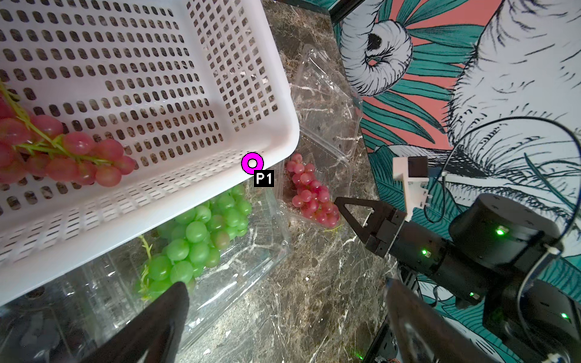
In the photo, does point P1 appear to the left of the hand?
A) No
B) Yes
B
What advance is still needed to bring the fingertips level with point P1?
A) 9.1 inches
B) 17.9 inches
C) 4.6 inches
C
